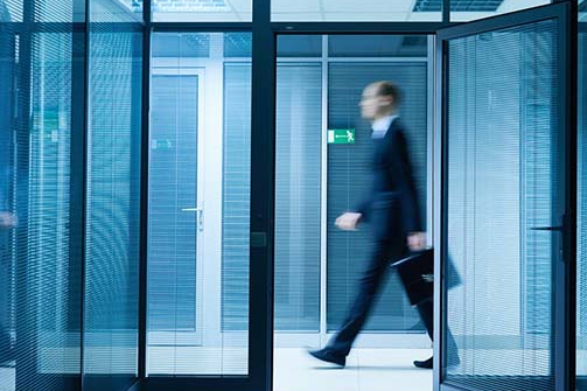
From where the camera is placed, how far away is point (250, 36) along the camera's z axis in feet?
14.3

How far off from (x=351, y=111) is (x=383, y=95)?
2.22ft

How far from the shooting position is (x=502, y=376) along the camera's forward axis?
3.92 metres

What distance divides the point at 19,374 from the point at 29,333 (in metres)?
0.16

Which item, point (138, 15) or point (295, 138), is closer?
point (138, 15)

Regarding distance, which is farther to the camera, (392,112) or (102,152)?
(392,112)

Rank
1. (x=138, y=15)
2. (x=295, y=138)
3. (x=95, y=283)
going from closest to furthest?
1. (x=95, y=283)
2. (x=138, y=15)
3. (x=295, y=138)

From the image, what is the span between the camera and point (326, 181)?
557 cm

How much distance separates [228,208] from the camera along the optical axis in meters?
4.35

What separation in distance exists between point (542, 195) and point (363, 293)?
1383 millimetres

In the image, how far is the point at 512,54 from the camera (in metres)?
3.94

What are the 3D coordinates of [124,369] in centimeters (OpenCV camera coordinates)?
(-87, 90, 404)

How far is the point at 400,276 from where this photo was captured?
461 cm

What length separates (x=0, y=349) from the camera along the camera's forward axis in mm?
2516

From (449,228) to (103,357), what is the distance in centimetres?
189

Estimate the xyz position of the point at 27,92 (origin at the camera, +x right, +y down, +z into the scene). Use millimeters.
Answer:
(-925, -357, 2734)

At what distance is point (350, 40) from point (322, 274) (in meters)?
1.67

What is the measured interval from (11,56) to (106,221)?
1281mm

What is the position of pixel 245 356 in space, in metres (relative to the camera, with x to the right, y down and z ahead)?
(-0.26, 0.89, 4.30)

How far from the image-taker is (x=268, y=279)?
4.32 meters

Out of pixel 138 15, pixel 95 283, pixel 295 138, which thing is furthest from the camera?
pixel 295 138

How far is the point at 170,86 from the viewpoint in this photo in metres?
4.36
